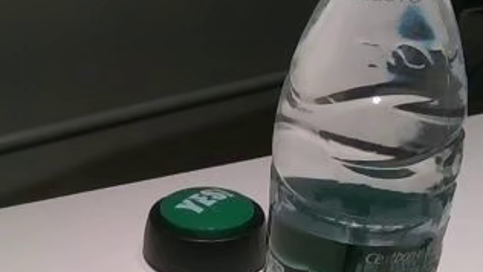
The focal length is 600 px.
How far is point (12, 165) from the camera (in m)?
0.826
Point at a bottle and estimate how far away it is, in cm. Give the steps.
Position in the image: (369, 193)
Edges: (272, 164), (456, 182)
Size in the image = √((456 − 272)² + (182 − 164)²) = 185 px
Real size ≈ 5.7 cm
Depth = focal length × real size / size in the image = 600 × 5.7 / 185 = 18.5 cm
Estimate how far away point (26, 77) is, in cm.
77.6
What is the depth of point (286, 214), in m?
0.202
